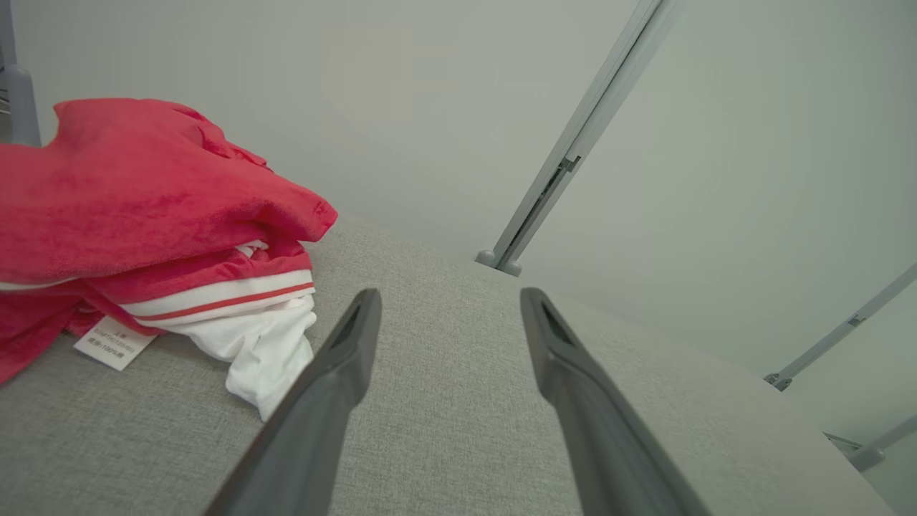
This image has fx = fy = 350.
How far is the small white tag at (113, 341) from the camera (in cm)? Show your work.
Physical span ≈ 2.0 cm
Edges: (103, 362), (122, 325)
Span in pixels = √((122 - 103)² + (362 - 325)²) = 42 px
Depth = focal length × physical span / span in pixels = 350 × 2.0 / 42 = 16.7 cm
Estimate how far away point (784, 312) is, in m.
0.93
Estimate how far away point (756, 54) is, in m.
0.59
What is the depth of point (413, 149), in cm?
68.3
